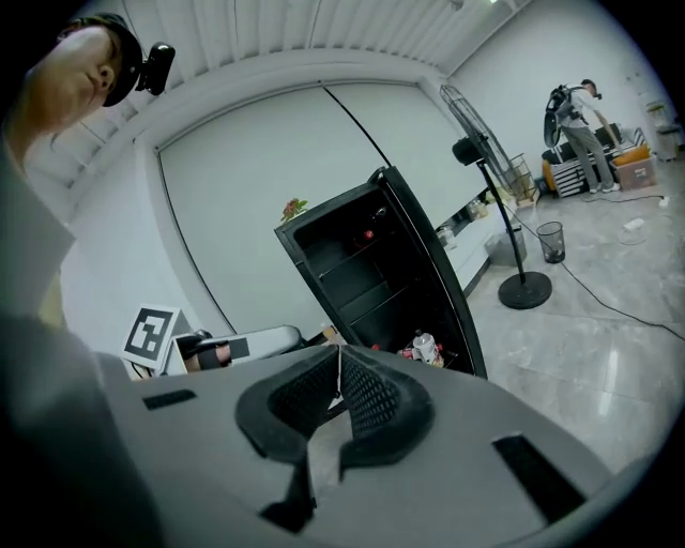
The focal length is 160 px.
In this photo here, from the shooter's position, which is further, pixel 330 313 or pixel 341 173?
pixel 341 173

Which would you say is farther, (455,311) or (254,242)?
(254,242)

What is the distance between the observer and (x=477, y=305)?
1050 mm

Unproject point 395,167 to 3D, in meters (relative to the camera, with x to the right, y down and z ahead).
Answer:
(0.159, -0.305, 0.425)

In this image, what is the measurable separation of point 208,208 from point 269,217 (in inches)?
18.20

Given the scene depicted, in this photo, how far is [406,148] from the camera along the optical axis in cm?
134.2

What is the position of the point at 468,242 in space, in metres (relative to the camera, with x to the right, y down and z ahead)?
(1.259, -0.269, 1.371)

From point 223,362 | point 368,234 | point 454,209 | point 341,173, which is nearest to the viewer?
point 223,362

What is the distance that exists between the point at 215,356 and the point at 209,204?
4.083 ft

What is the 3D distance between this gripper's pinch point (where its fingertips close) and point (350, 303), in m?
0.66

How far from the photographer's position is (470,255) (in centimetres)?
123.2

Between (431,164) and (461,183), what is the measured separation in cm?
49.8

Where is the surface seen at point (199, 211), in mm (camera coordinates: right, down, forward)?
(-999, -405, 877)

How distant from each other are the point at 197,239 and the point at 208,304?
0.45 metres

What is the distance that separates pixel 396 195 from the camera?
0.45 m

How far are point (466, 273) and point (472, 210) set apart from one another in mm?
1029

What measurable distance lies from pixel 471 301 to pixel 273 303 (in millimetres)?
1532

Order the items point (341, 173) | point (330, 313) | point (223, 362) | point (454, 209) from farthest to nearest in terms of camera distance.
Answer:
point (454, 209) > point (341, 173) > point (330, 313) > point (223, 362)

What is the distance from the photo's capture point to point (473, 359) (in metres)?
0.50

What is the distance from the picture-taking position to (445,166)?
148.3 cm

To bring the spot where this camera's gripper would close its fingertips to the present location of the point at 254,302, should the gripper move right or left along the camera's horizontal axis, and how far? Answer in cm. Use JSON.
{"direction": "left", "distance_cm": 56.4}

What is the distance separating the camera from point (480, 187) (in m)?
1.66

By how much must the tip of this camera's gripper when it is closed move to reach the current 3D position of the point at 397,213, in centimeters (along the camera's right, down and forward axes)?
(18.2, -23.0, 37.7)

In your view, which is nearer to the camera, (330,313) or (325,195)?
(330,313)

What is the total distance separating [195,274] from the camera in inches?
34.10

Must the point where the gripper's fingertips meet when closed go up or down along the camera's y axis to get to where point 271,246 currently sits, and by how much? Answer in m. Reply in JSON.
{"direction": "up", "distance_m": 0.200}

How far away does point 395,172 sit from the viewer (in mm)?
429
